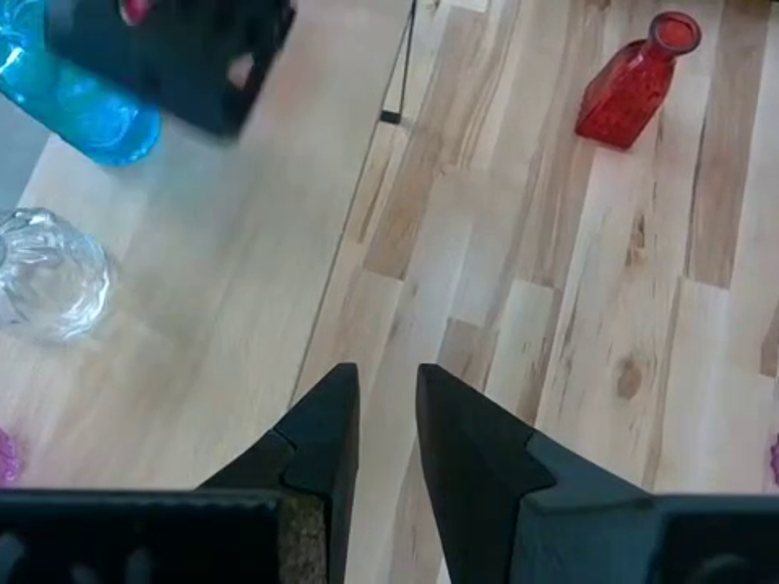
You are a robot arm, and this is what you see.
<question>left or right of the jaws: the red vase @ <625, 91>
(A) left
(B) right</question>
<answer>B</answer>
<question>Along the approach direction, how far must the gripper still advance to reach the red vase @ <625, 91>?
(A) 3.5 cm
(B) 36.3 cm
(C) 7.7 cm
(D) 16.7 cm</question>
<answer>B</answer>
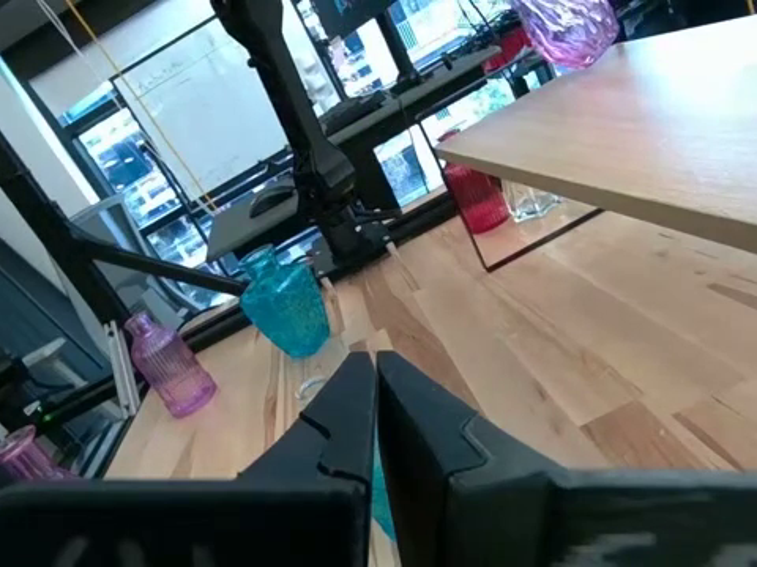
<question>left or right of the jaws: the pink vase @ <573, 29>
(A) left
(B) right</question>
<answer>B</answer>
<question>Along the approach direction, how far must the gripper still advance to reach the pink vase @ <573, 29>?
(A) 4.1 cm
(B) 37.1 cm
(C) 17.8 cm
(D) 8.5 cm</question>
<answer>B</answer>
